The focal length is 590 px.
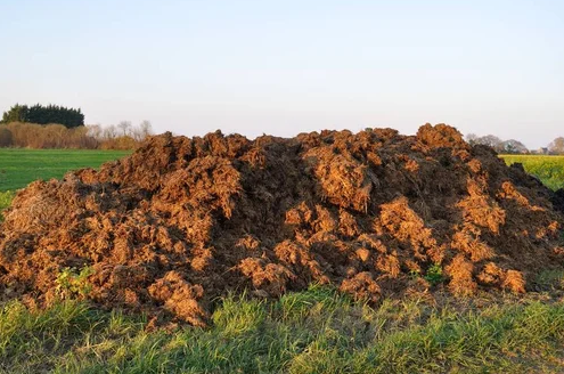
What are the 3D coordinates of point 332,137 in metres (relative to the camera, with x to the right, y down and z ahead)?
(0.78, -0.77, 9.33)

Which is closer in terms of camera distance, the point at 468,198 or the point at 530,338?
the point at 530,338

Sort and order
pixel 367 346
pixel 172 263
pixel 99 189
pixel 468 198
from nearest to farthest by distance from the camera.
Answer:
pixel 367 346, pixel 172 263, pixel 99 189, pixel 468 198

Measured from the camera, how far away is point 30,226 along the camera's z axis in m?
6.30

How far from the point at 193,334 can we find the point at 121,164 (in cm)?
346

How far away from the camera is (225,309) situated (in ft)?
16.5

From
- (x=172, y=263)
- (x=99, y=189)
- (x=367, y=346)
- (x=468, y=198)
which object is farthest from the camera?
(x=468, y=198)

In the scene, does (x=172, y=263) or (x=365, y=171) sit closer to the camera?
(x=172, y=263)

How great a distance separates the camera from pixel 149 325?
187 inches

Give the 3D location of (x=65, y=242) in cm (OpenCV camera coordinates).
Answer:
(-219, 56, 595)

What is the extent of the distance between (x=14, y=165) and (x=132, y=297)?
38.1 meters

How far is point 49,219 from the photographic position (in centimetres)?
634

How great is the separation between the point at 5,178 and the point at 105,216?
25.3 m

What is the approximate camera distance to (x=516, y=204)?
8894mm

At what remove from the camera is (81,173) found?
306 inches

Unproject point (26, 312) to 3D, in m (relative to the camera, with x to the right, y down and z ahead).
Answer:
(-2.08, 1.03, 4.77)

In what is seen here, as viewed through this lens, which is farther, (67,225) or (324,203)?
(324,203)

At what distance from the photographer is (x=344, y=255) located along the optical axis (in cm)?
646

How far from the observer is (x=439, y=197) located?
8308mm

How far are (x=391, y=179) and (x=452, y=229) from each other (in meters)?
1.08

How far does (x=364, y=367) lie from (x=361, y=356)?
0.31ft

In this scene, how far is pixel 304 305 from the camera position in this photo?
5.32 metres

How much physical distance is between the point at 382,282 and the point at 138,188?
3011mm
